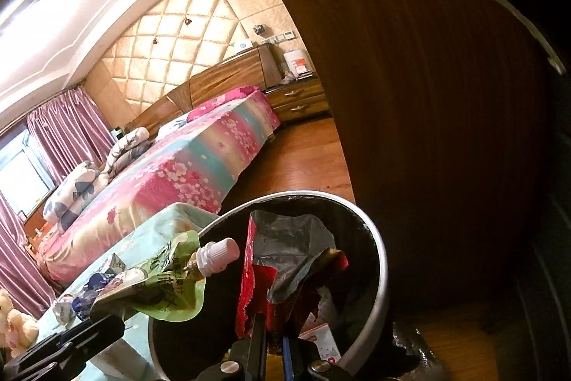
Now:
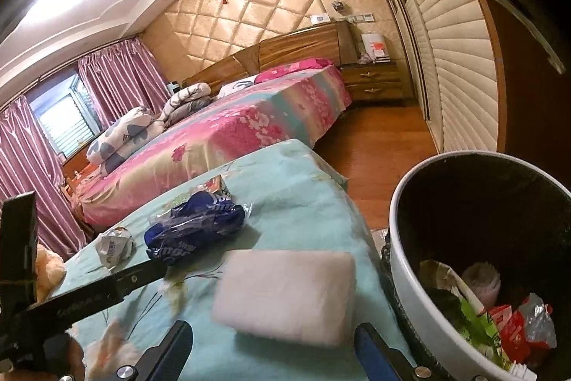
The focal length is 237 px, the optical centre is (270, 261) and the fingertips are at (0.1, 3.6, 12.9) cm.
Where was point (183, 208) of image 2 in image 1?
[88, 285]
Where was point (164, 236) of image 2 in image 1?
[81, 304]
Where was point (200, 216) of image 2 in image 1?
[98, 290]
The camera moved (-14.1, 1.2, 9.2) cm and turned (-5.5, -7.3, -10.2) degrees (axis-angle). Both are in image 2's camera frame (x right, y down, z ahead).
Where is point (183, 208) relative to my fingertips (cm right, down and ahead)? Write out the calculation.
Same point in image 1: (88, 285)
Lens distortion: too large to triangulate
Estimated depth: about 19.2 cm
Right of the camera: about -7.6 cm
Down from the camera: about -4.6 cm
From the fingertips = (right, down, depth) - fingertips = (-7.6, -4.6, 19.2) - (0.1, 3.6, 12.9) = (-7.7, -8.2, 6.3) cm
Is that point where the fingertips would close? no
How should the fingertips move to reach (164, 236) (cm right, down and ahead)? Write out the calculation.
Same point in image 1: (81, 304)
Lens distortion: too large to triangulate
Estimated depth: about 18.7 cm
Right of the camera: about -9.1 cm
Down from the camera: about -2.1 cm
From the fingertips = (right, down, depth) - fingertips = (-9.1, -2.1, 18.7) - (0.1, 3.6, 12.9) = (-9.2, -5.7, 5.8) cm
Is that point where the fingertips would close? no
